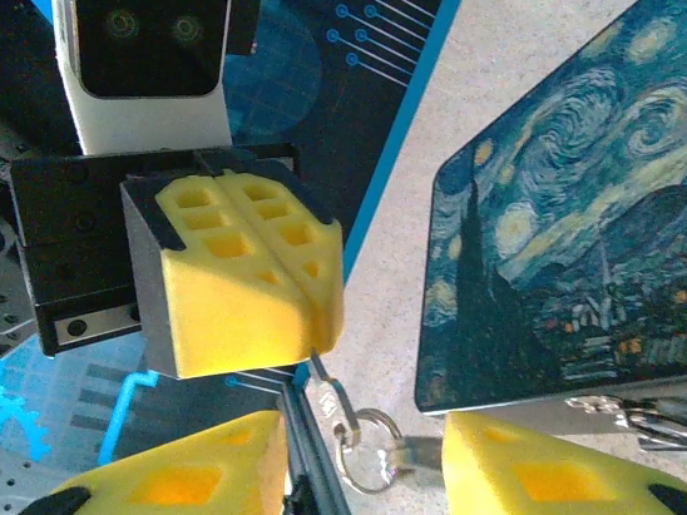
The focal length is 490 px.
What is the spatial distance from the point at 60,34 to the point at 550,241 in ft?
0.673

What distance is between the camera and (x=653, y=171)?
0.185m

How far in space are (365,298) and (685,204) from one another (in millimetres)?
472

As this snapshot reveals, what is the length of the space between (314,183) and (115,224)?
0.615 meters

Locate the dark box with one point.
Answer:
(606,236)

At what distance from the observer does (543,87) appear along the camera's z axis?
10.58 inches

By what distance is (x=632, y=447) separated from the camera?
248mm

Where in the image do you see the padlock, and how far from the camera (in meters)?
[638,421], 0.193 meters

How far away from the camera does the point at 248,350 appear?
115mm

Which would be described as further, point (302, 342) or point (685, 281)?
point (685, 281)

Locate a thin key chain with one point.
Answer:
(330, 389)

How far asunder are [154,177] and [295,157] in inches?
2.55

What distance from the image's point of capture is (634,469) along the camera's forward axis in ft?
0.219

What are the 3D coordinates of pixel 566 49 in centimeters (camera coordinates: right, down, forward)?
(18.6, -17.4, 40.2)

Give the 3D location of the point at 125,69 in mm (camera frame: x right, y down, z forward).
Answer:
(-65, -56, 146)

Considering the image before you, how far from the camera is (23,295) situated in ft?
0.767

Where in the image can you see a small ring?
(375, 431)

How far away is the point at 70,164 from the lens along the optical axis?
0.466 ft

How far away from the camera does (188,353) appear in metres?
0.118

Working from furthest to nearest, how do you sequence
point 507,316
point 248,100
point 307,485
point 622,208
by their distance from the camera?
point 248,100, point 307,485, point 507,316, point 622,208

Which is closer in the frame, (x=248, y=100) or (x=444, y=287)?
(x=444, y=287)
